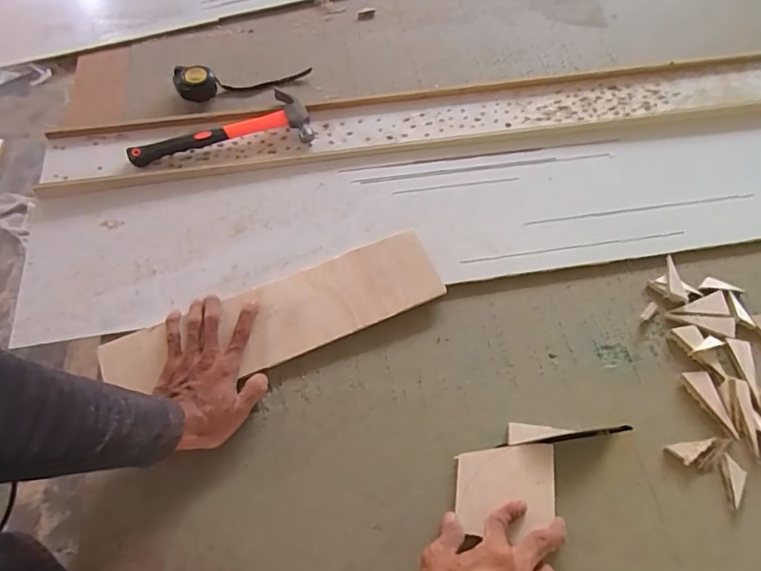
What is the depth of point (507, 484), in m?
0.519
